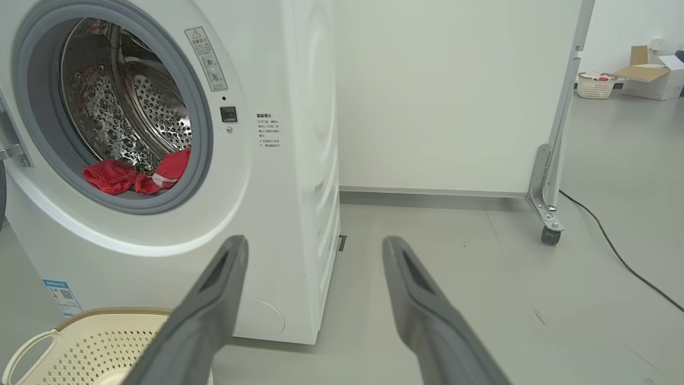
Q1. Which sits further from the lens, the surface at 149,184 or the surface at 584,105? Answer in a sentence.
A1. Of the surface at 584,105 and the surface at 149,184, the one sitting further away is the surface at 584,105.

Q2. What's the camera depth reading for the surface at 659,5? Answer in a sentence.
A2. Relative to the camera, the surface at 659,5 sits at a depth of 233.5cm.

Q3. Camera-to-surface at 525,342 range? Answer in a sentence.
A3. The estimated depth of the surface at 525,342 from the camera is 64.4cm.

